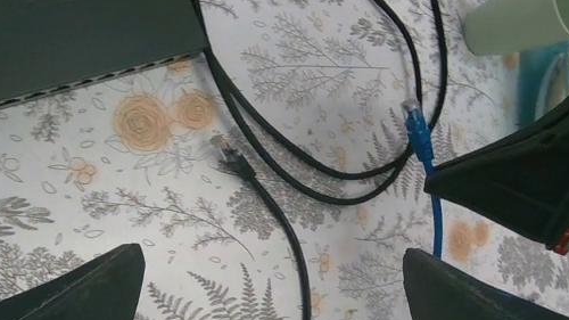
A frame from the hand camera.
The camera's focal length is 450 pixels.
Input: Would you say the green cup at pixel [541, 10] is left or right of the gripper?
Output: right
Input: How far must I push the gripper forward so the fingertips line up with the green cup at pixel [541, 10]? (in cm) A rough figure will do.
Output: approximately 35 cm
